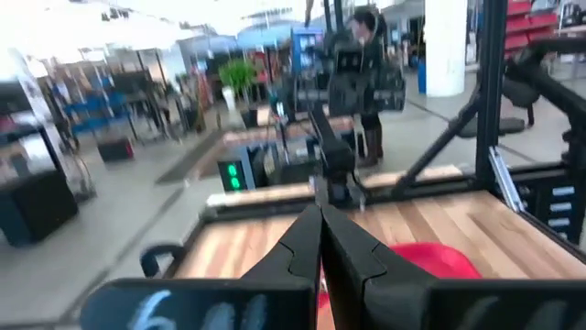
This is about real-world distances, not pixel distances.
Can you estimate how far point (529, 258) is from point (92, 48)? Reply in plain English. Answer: roughly 6.13 m
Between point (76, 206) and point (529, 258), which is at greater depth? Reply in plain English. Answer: Point (76, 206) is deeper.
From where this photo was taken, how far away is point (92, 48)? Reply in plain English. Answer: 4.85 m from the camera.
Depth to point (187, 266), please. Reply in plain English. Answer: I'd say 0.64 m.
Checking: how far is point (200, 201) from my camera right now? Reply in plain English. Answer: Maybe 3.07 m.
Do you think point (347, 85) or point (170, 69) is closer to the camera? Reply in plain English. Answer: That's point (347, 85).
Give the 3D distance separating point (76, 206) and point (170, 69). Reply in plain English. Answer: Approximately 2.90 m.
